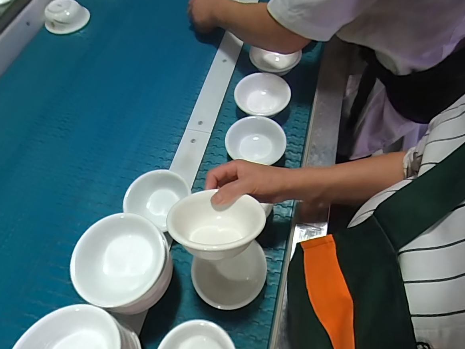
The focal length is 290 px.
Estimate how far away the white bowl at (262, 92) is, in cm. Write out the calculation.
Edges: (233, 94), (291, 94)
Physical size: about 12.2 cm
Size in the image = 291 - 233 = 58 px
Depth = focal length * physical size / size in the image = 290 * 12.2 / 58 = 61.0 cm
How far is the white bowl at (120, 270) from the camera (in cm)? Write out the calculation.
Edges: (69, 266), (172, 266)
Physical size: about 13.5 cm
Size in the image = 172 - 69 = 103 px
Depth = focal length * physical size / size in the image = 290 * 13.5 / 103 = 38.0 cm
